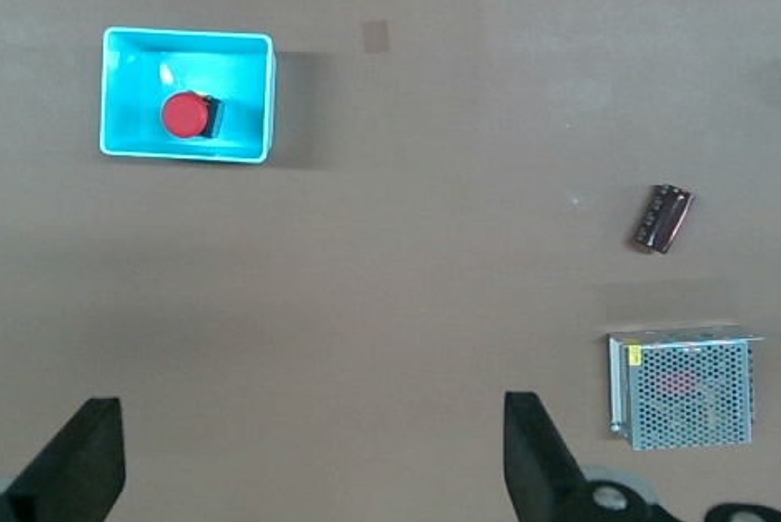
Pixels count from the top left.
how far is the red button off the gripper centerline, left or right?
Estimate: 13.5 cm left.
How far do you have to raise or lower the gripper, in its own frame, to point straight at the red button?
It's 7.1 cm up.
